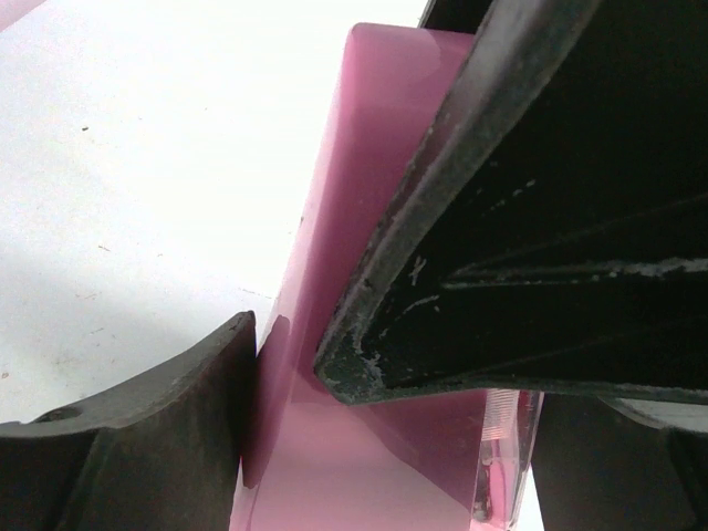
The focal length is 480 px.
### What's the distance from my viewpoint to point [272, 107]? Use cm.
44.1

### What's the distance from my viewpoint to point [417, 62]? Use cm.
8.4

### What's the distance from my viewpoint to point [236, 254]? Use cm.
37.8

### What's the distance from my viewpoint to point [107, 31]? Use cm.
47.9

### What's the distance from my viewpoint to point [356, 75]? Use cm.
8.2

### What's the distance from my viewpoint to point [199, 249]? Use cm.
37.9

